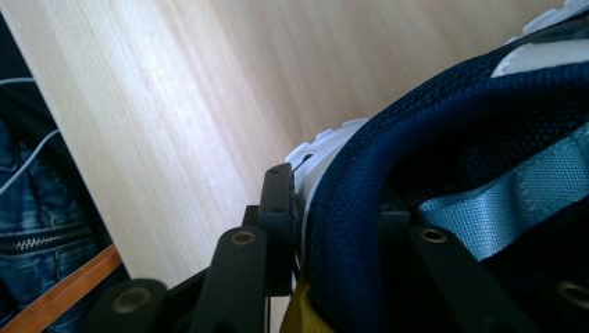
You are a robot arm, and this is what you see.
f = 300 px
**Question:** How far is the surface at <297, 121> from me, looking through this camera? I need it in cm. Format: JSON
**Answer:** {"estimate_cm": 16.9}

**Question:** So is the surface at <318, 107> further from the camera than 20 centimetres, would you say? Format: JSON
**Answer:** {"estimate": false}

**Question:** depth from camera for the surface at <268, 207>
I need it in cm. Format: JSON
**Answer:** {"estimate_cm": 8.1}

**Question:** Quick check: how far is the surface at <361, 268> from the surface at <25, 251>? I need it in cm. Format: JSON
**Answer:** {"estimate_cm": 25.5}

